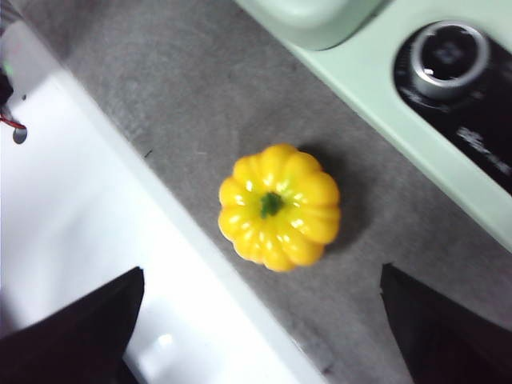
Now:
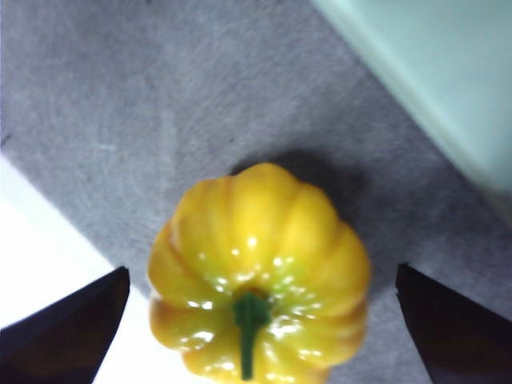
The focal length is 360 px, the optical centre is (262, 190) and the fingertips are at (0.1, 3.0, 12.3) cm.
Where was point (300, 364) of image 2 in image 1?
[294, 229]
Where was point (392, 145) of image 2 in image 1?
[359, 138]
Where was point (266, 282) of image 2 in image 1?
[275, 188]
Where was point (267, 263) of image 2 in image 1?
[276, 180]
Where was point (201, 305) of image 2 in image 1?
[244, 201]
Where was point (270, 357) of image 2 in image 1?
[278, 225]
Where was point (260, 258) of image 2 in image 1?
[272, 178]
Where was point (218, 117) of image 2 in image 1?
[262, 131]
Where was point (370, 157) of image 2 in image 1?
[347, 146]
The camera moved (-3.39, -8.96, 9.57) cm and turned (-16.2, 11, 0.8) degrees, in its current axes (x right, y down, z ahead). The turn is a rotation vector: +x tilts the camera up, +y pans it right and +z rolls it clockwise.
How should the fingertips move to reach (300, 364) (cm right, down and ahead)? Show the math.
In image 1: (294, 229)
Lens distortion: small
With the camera's turn undone = (294, 229) rotated by (16.2, -11, -0.8) degrees = (224, 126)
Shift in y = 126 - 364 = -238 px
Pixels from centre = 126 - 190 = -64 px
Depth = (focal length * move down - pixels from centre * move ahead) / shift = (360 * (-8.96) - (-64) * 9.57) / (-238) = (-3225.6 - (-612.48)) / (-238) = -2613.12 / (-238) = 11.0 cm
Right of the camera = (x - centre x) * depth / focal length = (300 - 262) * 11.0 / 360 = 1.2 cm
Down from the camera = (y - centre y) * depth / focal length = (364 - 190) * 11.0 / 360 = 5.3 cm
From the fingertips = (right, down, depth) - fingertips = (1.2, 5.3, 11.0) - (0.1, 3.0, 12.3) = (1.1, 2.3, -1.3) cm
Is that point where the fingertips would close? maybe
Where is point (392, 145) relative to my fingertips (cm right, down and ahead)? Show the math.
In image 1: (359, 138)
Lens distortion: small
With the camera's turn undone = (359, 138) rotated by (16.2, -11, -0.8) degrees = (291, 29)
Shift in y = 29 - 145 = -116 px
Pixels from centre = 29 - 190 = -161 px
Depth = (focal length * move down - pixels from centre * move ahead) / shift = (360 * (-8.96) - (-161) * 9.57) / (-116) = (-3225.6 - (-1540.77)) / (-116) = -1684.83 / (-116) = 14.5 cm
Right of the camera = (x - centre x) * depth / focal length = (392 - 262) * 14.5 / 360 = 5.2 cm
Down from the camera = (y - centre y) * depth / focal length = (145 - 190) * 14.5 / 360 = -1.8 cm
From the fingertips = (right, down, depth) - fingertips = (5.2, -1.8, 14.5) - (0.1, 3.0, 12.3) = (5.1, -4.8, 2.2) cm
Is that point where the fingertips would close? no
